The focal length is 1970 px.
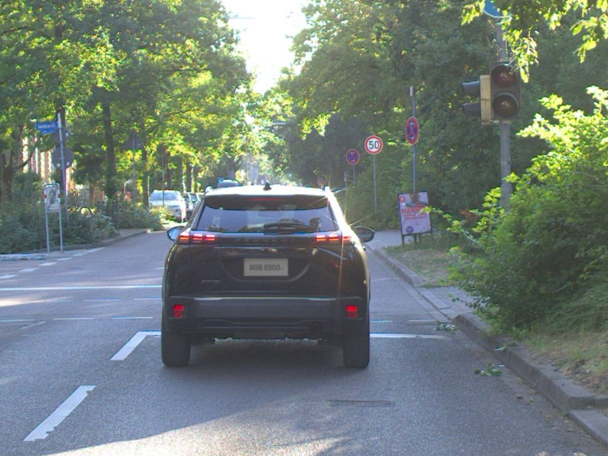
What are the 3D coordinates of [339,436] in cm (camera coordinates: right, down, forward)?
(22, 131, 1247)

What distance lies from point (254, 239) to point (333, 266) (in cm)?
67

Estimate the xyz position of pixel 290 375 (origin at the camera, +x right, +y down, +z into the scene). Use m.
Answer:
(-0.12, 1.23, 16.51)

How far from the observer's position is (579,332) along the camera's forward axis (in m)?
17.8

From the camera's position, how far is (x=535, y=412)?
1407cm

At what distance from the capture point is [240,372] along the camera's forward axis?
16830 millimetres

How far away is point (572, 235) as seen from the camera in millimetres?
19006

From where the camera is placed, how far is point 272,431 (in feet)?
41.8

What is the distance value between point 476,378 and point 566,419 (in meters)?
2.75

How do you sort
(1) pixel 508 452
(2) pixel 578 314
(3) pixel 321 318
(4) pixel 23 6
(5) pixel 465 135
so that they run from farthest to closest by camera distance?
(4) pixel 23 6, (5) pixel 465 135, (2) pixel 578 314, (3) pixel 321 318, (1) pixel 508 452

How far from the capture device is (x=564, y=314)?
60.9 ft

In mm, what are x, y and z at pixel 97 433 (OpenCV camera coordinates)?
(-1326, 1309, 12624)

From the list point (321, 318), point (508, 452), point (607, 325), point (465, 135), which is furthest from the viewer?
point (465, 135)

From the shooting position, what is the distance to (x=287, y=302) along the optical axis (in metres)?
15.7

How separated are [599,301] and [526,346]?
846 mm

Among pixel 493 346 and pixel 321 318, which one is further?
pixel 493 346

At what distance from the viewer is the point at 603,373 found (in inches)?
574

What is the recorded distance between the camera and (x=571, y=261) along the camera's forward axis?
61.3ft

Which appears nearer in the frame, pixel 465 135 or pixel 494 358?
pixel 494 358

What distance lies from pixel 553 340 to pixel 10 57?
3773 centimetres

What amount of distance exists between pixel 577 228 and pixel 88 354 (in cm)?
476

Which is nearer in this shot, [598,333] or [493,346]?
[598,333]

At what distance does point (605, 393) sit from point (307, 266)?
2923 mm
